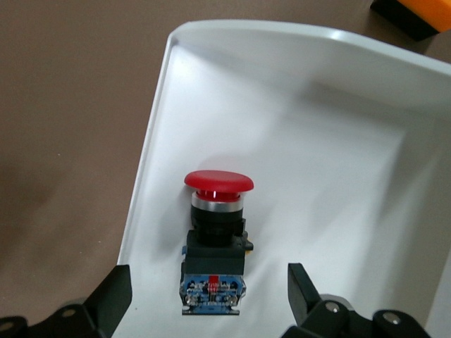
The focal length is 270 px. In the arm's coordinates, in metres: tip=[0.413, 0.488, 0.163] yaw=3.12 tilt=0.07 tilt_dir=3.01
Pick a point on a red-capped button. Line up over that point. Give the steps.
Red-capped button: at (216, 240)
Going straight down, the gripper lands at: (209, 269)
Error right in the picture: about 0.004 m
Error up in the picture: about 0.023 m
Picture right, in the arm's axes = (cos(yaw), sin(yaw)) = (cos(3.12), sin(3.12)) = (-1.000, 0.022)
Picture up, in the arm's axes = (-sin(yaw), cos(yaw)) = (-0.022, -1.000)
Move = error right * picture right + error up * picture up = 0.004 * (-1.000, 0.022) + 0.023 * (-0.022, -1.000) = (-0.005, -0.023) m
New position = tip + move = (0.413, 0.488) + (-0.005, -0.023) = (0.408, 0.465) m
Length of the move = sqrt((-0.005)^2 + (-0.023)^2) = 0.024 m
Lined up before moving (within 0.02 m)? 0.024 >= 0.02, so no
